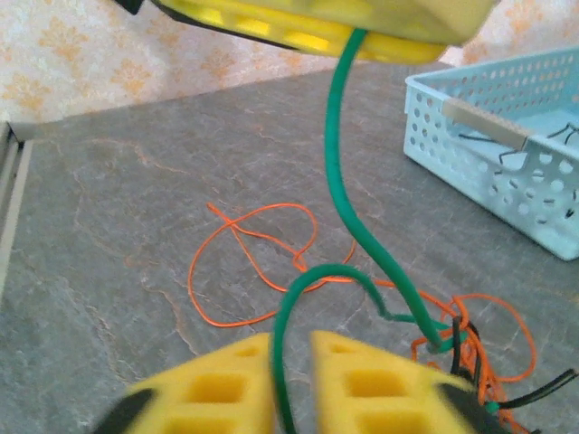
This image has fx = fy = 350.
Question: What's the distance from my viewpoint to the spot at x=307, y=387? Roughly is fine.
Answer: 19 cm

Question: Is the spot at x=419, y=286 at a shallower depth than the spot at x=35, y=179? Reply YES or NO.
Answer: YES

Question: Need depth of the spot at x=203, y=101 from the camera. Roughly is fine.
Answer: 55 cm

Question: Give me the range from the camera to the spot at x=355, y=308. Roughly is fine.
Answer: 24 cm

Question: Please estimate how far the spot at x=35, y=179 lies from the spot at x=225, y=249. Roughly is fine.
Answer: 25 cm

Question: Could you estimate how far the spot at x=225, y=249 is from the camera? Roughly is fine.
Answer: 28 cm

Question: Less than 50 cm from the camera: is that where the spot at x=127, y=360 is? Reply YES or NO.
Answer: YES

